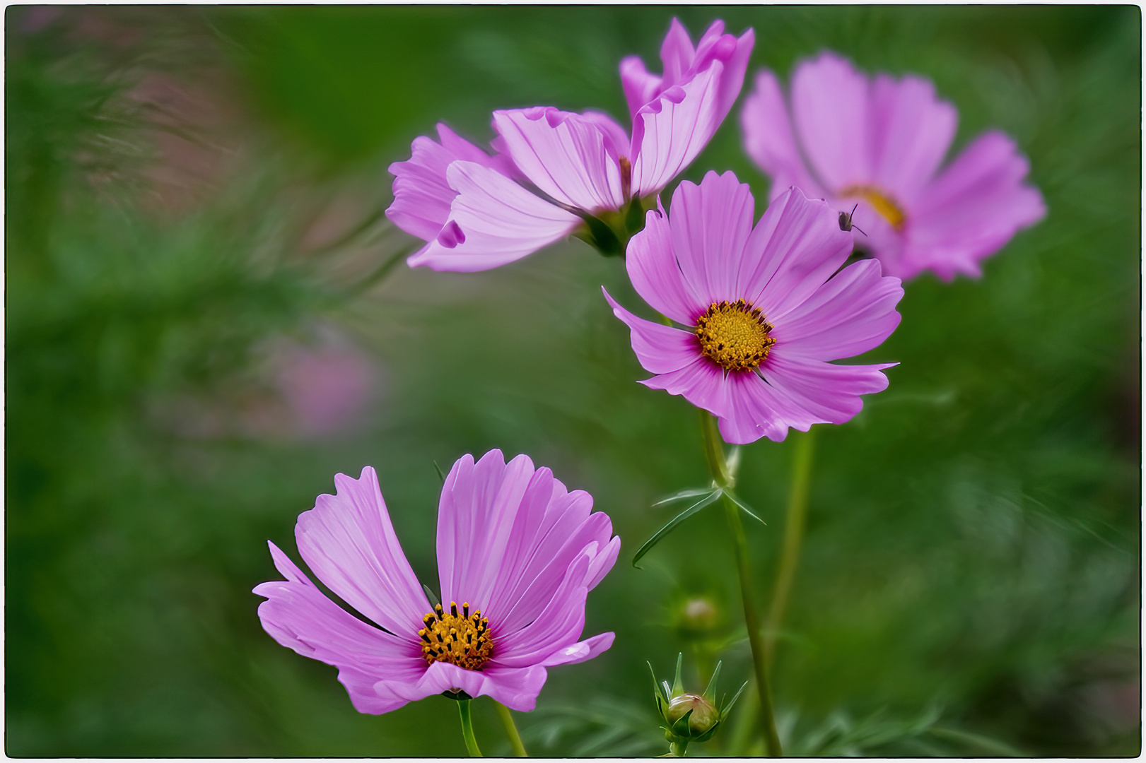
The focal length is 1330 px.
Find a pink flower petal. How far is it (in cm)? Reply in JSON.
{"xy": [492, 224], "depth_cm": 27.6}
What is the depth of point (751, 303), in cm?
28.4
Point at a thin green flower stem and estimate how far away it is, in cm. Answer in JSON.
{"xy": [745, 582], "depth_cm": 27.7}
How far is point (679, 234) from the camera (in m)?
0.278
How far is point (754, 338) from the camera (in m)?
0.281
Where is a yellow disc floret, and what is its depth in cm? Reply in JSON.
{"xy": [734, 335], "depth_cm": 28.0}
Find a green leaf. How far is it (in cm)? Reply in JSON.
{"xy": [675, 523], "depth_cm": 25.8}
